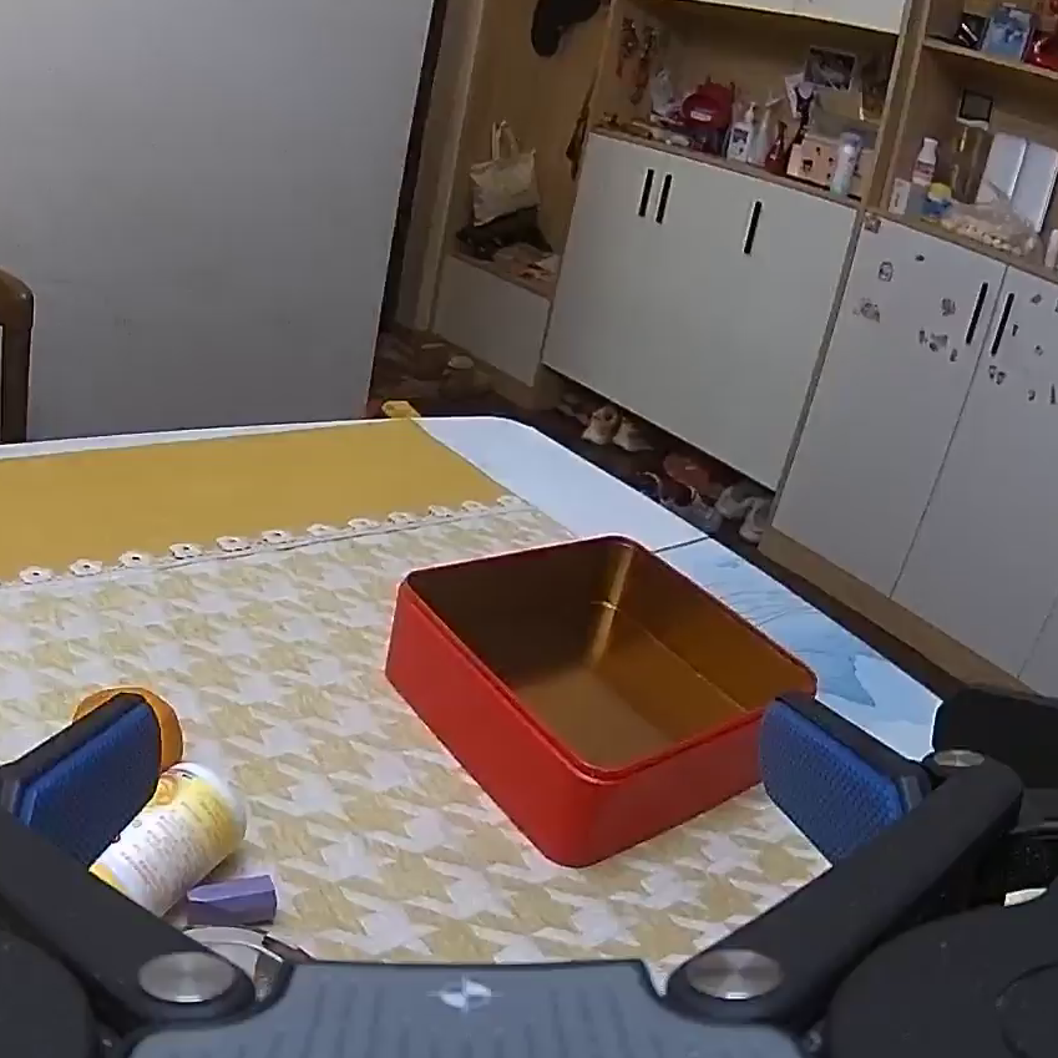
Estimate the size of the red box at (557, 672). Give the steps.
Actual span ≈ 21.8 cm
Edges: (421, 571), (727, 799)
Apparent span = √((727 − 421)² + (799 − 571)²) = 382 px
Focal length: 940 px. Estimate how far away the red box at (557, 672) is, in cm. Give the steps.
Distance = focal length × actual span / apparent span = 940 × 21.8 / 382 = 53.6 cm
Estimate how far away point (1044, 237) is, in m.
1.968
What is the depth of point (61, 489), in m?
0.662
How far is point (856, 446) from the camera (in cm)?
222.5
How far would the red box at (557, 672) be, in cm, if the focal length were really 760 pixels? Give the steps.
Distance = focal length × actual span / apparent span = 760 × 21.8 / 382 = 43.4 cm
